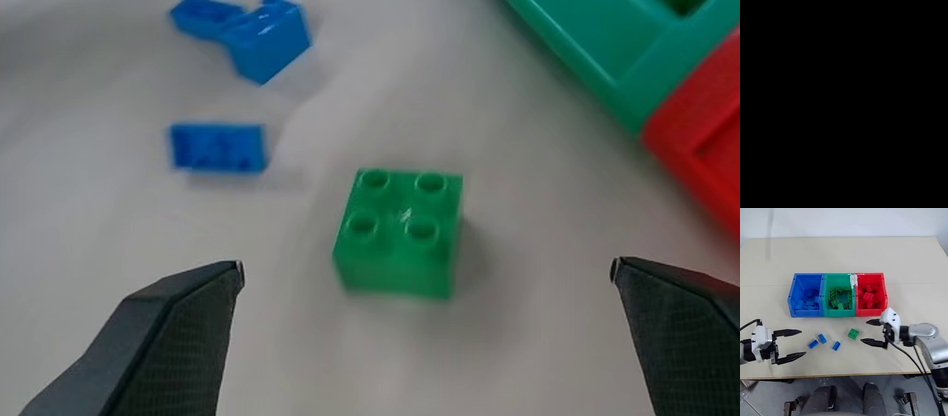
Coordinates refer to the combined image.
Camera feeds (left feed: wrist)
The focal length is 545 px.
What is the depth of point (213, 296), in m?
0.09
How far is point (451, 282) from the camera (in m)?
0.14
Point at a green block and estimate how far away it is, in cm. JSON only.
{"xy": [399, 230], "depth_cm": 14.0}
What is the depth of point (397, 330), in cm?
14.3
